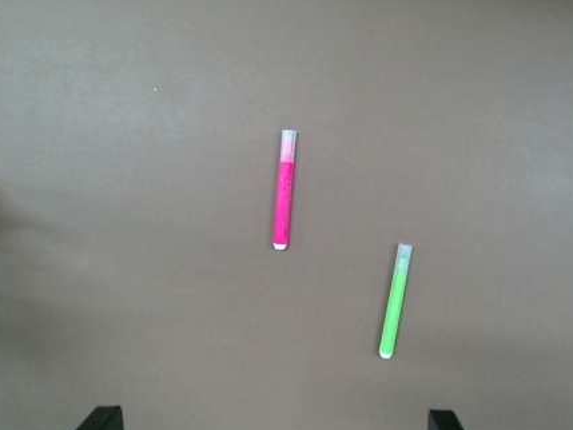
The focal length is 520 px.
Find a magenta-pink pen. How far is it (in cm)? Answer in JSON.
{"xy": [287, 142], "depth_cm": 57.4}
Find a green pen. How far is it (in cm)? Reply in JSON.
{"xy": [402, 255], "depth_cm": 58.5}
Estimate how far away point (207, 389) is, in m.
0.601
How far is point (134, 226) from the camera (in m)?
0.586
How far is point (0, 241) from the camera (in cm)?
58.5
